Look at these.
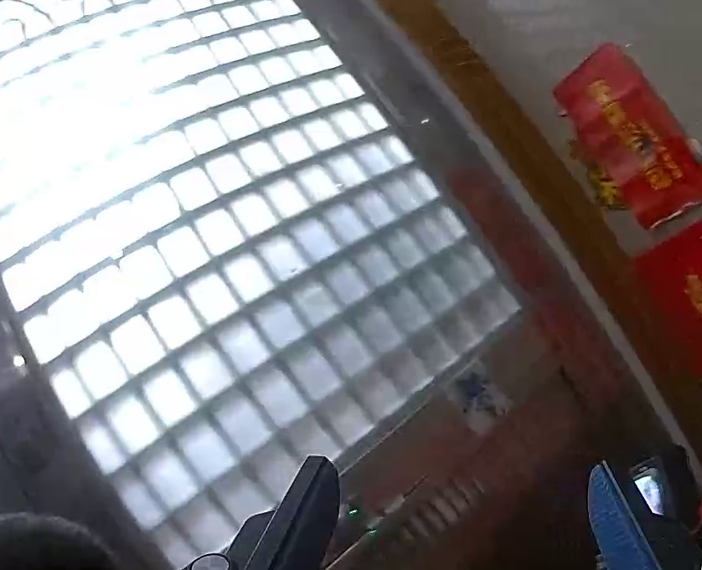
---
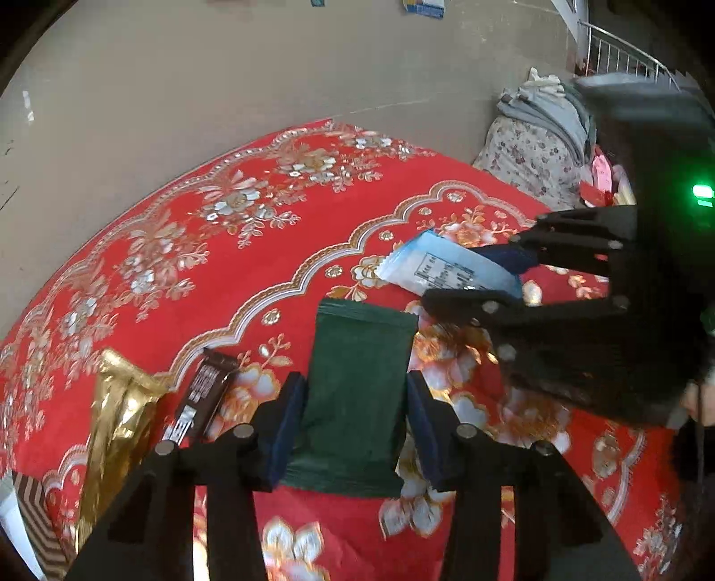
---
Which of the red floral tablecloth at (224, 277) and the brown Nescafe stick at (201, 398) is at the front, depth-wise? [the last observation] the brown Nescafe stick
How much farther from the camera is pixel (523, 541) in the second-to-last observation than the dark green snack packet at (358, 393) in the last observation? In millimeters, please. 494 mm
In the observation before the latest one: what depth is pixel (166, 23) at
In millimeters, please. approx. 761 mm
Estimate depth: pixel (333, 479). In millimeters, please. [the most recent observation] approx. 100 mm
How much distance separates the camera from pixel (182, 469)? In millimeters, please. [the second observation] approx. 63 mm
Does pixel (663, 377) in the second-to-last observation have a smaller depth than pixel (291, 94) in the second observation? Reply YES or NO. NO
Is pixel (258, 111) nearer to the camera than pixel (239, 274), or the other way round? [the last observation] pixel (239, 274)
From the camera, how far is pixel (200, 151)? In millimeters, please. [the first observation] approx. 690 mm
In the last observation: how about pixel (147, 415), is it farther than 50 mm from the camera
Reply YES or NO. YES
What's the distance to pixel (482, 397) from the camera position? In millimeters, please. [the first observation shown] approx. 672 mm
